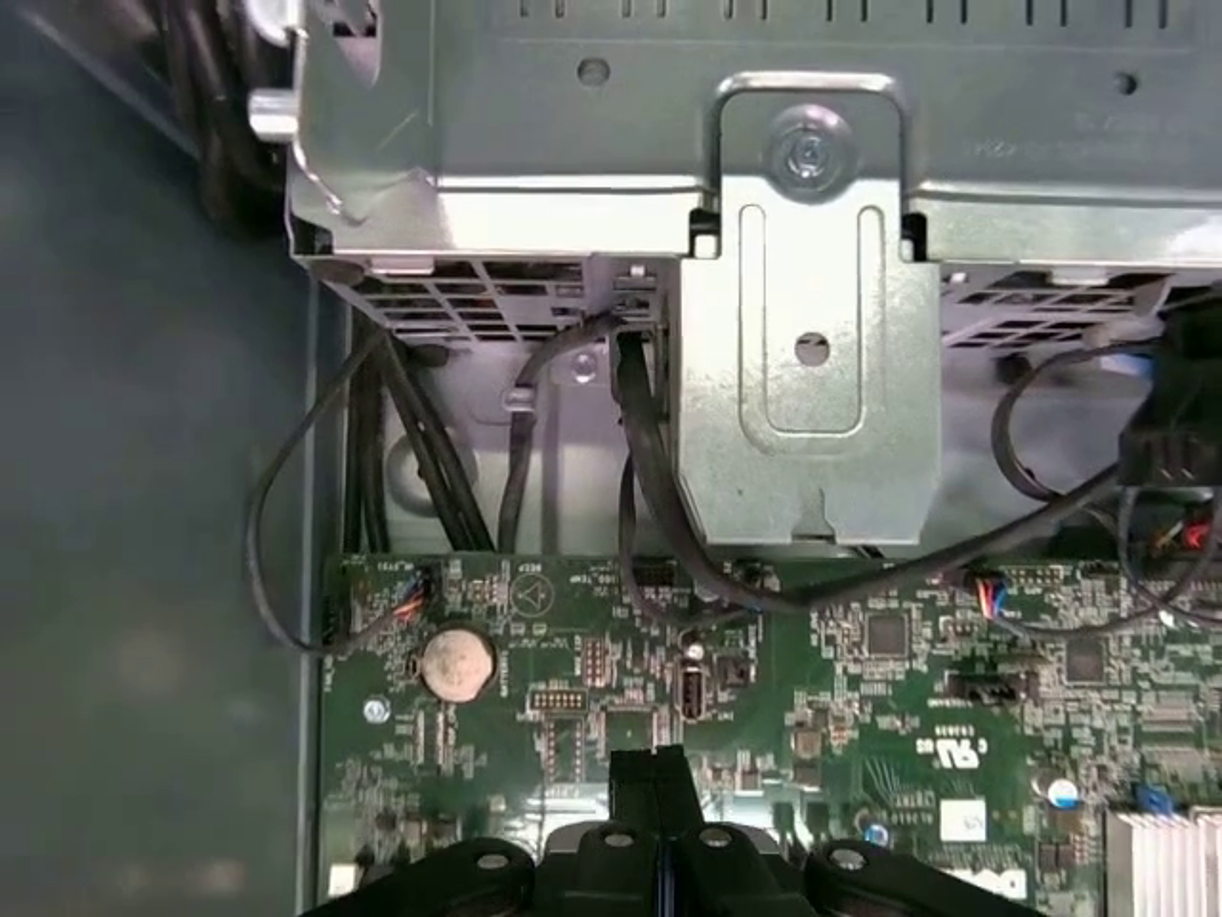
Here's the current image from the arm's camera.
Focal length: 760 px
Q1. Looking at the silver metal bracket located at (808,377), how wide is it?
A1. 4.8 centimeters

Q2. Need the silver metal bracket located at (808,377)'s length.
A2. 8.6 centimeters

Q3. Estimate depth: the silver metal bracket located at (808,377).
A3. 13.8 centimeters

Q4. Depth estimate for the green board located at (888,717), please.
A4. 21.7 centimeters

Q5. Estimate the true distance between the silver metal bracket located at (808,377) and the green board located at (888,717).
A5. 12.7 centimeters

